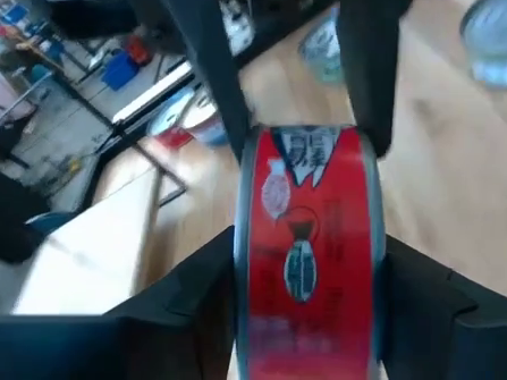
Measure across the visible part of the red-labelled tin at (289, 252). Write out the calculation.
Actual size ≈ 3.4 cm
Opposite edges: (235, 252), (383, 252)
Size in the image = 383 - 235 = 148 px
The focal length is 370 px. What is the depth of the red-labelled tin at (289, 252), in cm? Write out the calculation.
Distance from the camera = focal length · actual size / size in the image = 370 · 3.4 / 148 = 8.5 cm
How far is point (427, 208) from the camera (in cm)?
23.6
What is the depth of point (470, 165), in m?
0.24
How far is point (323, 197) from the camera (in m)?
0.09
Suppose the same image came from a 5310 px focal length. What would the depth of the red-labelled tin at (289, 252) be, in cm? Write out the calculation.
Distance from the camera = focal length · actual size / size in the image = 5310 · 3.4 / 148 = 122.0 cm
